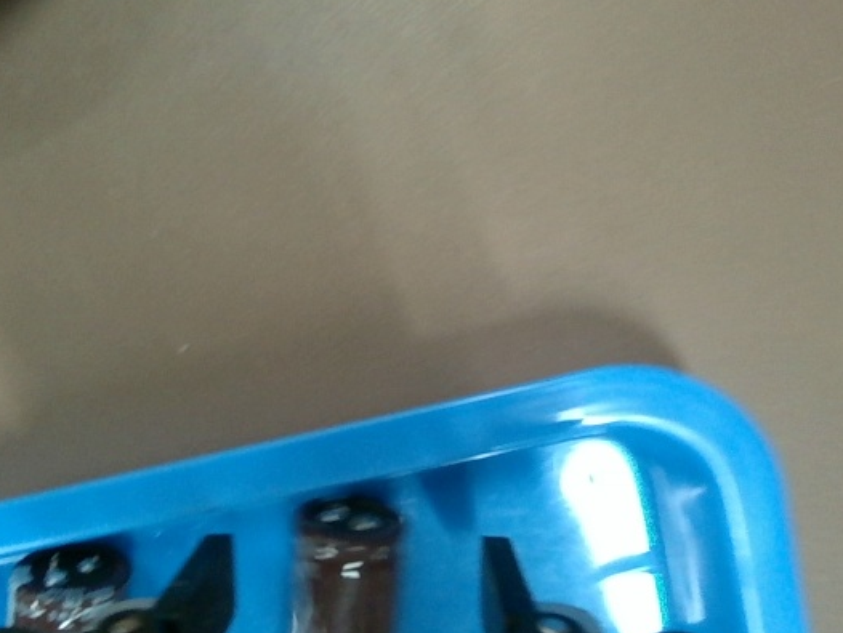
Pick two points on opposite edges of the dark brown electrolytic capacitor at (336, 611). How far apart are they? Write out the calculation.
Real size ~ 2.7 cm
Edge pixels: (293, 608), (394, 616)
Size in pixels = sqrt((394 - 293)**2 + (616 - 608)**2) = 101 px
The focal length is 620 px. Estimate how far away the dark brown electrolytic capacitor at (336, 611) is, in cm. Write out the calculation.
Depth = focal length * real size / size in pixels = 620 * 2.7 / 101 = 16.6 cm
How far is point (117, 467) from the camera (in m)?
0.182
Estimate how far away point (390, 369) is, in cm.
17.2
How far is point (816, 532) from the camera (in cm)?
17.1
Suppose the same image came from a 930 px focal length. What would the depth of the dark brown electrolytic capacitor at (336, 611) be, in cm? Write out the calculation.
Depth = focal length * real size / size in pixels = 930 * 2.7 / 101 = 24.9 cm
